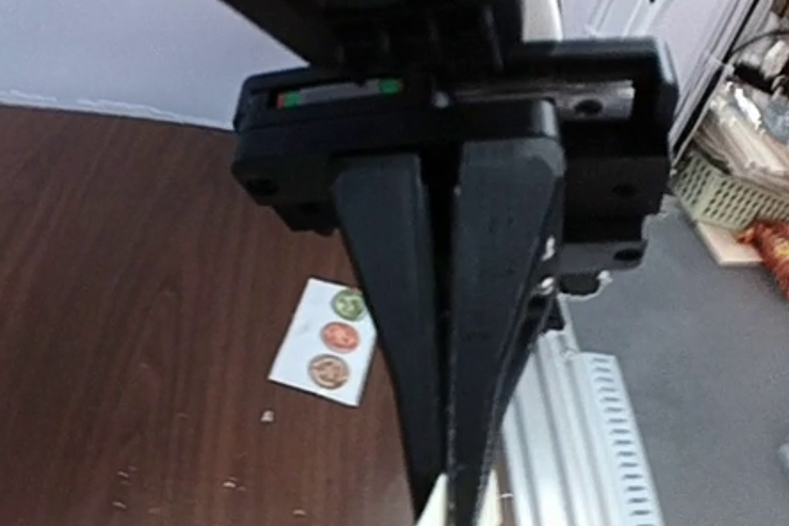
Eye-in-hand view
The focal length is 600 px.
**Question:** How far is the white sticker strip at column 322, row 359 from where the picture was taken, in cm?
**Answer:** approximately 46.3 centimetres

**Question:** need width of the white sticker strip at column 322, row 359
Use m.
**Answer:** approximately 0.069 metres

